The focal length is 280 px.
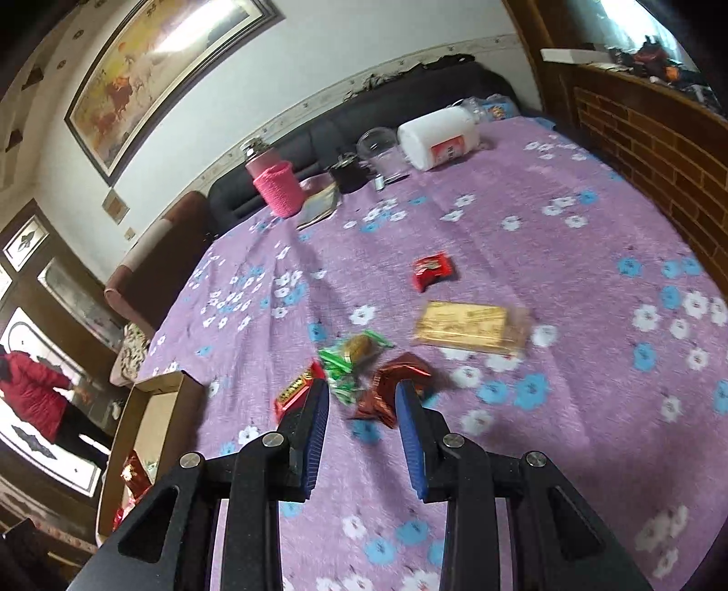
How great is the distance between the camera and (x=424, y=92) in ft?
3.318

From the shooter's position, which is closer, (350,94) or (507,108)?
(507,108)

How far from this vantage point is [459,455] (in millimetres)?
70

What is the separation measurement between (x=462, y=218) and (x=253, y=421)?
0.312 metres

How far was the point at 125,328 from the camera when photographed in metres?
2.210

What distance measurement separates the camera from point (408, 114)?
109.1 centimetres

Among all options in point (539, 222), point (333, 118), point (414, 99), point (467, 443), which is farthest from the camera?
point (333, 118)

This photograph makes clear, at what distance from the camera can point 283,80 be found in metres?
1.134

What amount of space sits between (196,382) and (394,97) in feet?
4.676

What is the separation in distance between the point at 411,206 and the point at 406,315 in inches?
7.23

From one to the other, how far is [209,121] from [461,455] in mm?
2020

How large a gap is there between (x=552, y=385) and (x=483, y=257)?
137 mm

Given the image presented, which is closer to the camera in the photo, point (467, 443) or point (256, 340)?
point (467, 443)

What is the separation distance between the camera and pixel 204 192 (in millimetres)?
1673

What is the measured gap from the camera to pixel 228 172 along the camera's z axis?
5.133 feet

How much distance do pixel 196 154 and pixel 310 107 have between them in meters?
0.863

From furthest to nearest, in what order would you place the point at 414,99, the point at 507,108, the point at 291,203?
the point at 414,99, the point at 507,108, the point at 291,203

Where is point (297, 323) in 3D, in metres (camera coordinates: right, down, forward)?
(-0.070, 0.010, 0.308)

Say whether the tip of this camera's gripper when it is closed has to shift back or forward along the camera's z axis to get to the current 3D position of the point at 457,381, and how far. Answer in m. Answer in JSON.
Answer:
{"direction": "forward", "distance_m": 0.057}

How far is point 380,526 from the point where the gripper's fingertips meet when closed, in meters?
0.102

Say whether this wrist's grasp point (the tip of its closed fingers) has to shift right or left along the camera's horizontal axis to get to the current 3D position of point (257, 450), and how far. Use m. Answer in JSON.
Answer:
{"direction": "left", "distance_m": 0.032}

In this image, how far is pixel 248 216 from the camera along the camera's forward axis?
149.1 centimetres

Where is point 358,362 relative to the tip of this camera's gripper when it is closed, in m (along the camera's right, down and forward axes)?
(-0.002, 0.001, 0.088)

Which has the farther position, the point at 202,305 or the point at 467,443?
the point at 202,305

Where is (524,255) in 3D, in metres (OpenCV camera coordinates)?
(0.149, -0.053, 0.218)

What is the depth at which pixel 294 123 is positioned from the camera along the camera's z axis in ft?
4.432

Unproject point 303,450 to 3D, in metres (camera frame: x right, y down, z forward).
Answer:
(-0.017, 0.042, 0.077)
